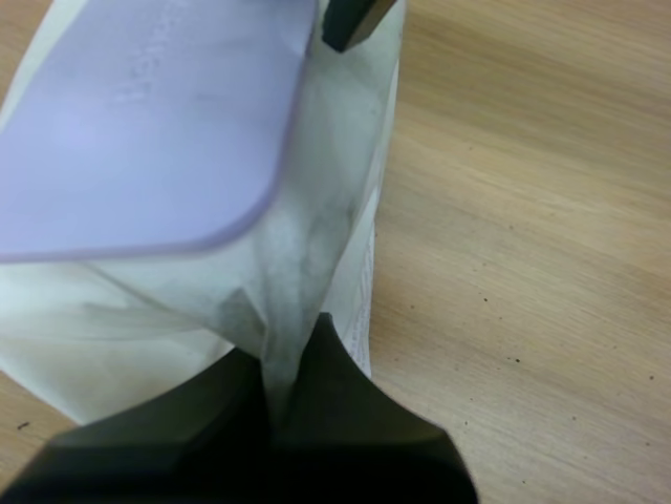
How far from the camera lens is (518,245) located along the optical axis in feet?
0.57

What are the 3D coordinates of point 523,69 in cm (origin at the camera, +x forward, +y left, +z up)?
(21.3, -9.5, 9.5)

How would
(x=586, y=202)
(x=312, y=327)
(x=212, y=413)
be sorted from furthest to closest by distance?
(x=586, y=202) → (x=312, y=327) → (x=212, y=413)

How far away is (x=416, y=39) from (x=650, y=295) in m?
0.17

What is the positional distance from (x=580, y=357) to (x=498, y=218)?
0.06 metres

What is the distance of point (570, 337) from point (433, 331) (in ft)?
0.18

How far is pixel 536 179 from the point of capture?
0.19 meters

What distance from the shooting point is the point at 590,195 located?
0.19 metres

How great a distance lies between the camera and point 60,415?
13.7 centimetres

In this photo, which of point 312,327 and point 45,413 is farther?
point 45,413

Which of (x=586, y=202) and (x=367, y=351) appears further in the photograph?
(x=586, y=202)

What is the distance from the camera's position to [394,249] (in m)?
0.17

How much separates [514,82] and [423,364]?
0.15 metres

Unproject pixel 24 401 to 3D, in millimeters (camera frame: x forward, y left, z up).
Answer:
(137, 108, -51)

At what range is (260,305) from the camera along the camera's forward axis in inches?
4.09

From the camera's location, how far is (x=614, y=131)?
20.2 centimetres

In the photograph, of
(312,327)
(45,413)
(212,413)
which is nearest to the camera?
(212,413)

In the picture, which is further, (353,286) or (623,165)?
(623,165)

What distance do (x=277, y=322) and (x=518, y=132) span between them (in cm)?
15.7

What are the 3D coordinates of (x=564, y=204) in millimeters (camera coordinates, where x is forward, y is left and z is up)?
(183, -100, 21)

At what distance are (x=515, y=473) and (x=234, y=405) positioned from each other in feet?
0.38

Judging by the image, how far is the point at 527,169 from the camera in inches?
7.45

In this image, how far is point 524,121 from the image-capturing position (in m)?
0.20
